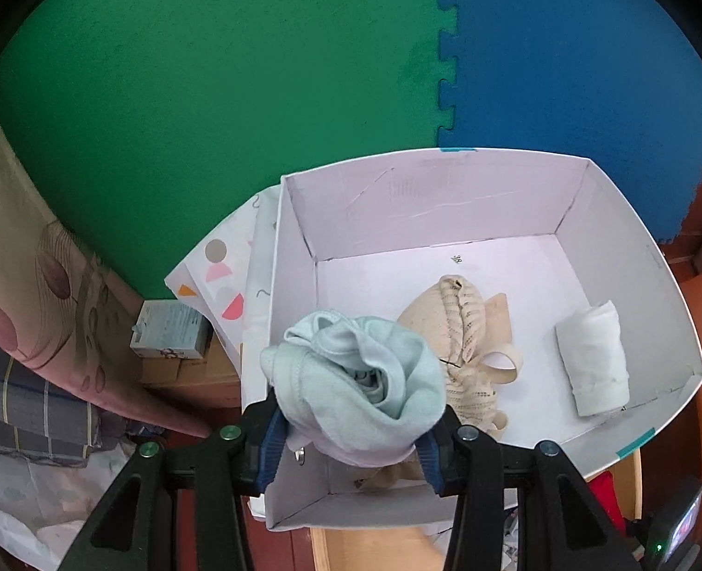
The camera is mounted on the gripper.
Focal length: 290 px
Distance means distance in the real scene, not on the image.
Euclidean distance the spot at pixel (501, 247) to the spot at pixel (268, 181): 32.7 cm
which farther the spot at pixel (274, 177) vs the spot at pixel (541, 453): the spot at pixel (274, 177)
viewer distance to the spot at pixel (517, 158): 20.1 cm
